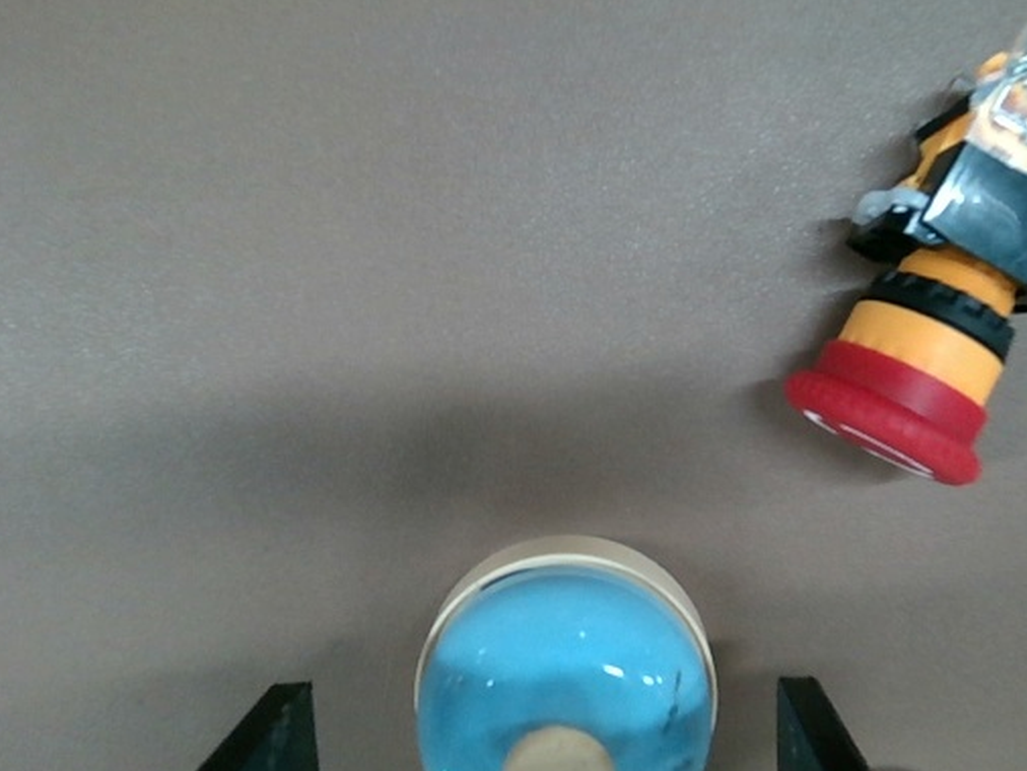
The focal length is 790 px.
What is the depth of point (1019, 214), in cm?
13.3
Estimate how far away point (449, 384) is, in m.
0.17
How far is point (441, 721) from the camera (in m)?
0.14
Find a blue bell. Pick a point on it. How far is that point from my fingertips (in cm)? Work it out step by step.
Where the fingertips would meet: at (545, 694), depth ~ 16.4 cm
Blue bell: at (567, 729), depth ~ 13.3 cm
Ahead = object depth - fingertip depth = 13.3 - 16.4 = -3.1 cm
Right of the fingertips ~ 0.6 cm
Down from the fingertips ~ -0.5 cm
Distance = sqrt(ahead**2 + right**2 + down**2) = sqrt((-3.1)**2 + 0.6**2 + (-0.5)**2) = 3.2 cm
